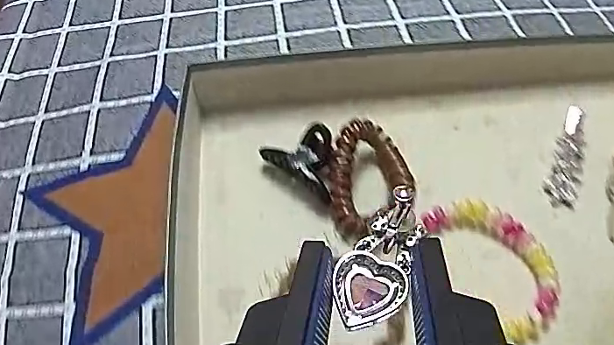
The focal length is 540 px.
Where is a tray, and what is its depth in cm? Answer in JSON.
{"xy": [471, 116], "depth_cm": 29.5}
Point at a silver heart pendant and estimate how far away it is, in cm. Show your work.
Pixel: (369, 286)
Edges: (353, 250), (383, 319)
Span in the image = sqrt((383 - 353)^2 + (319 - 250)^2) = 75 px
Actual span: about 1.8 cm
Depth = focal length * actual span / span in the image = 540 * 1.8 / 75 = 13.0 cm
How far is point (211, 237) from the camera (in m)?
0.236
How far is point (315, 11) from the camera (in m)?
0.361
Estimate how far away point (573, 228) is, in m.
0.246
